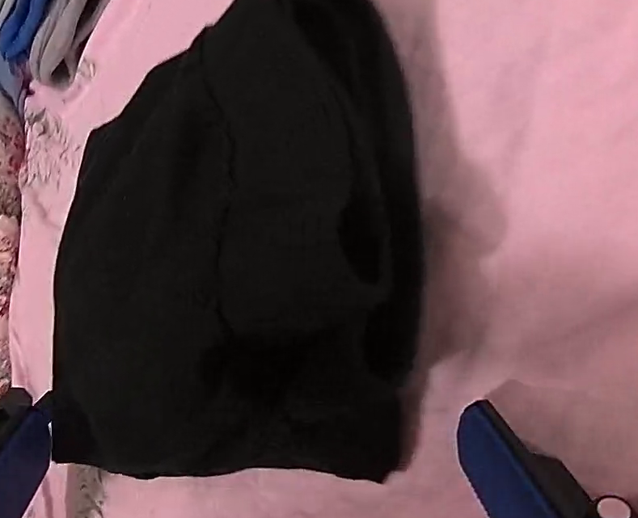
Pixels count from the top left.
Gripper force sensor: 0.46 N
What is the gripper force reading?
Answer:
0.46 N
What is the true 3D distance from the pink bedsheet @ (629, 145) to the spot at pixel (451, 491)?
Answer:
A string stretched from the pink bedsheet @ (629, 145) to the spot at pixel (451, 491) would measure 10.1 cm.
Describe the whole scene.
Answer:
A dark, folded piece of fabric, probably a garment, lies on a pink sheet with some floral patterning. Blue and grey cloth items are partly visible at the top left, with a flowery fabric along the left edge. The blue and black tips of a gripper show at the bottom left and bottom right.
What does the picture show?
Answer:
It shows a folded black cloth item on a pink sheet, with two blue and black gripper jaws on either side at the bottom.
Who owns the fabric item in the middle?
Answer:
I can't tell from the photo who owns it.
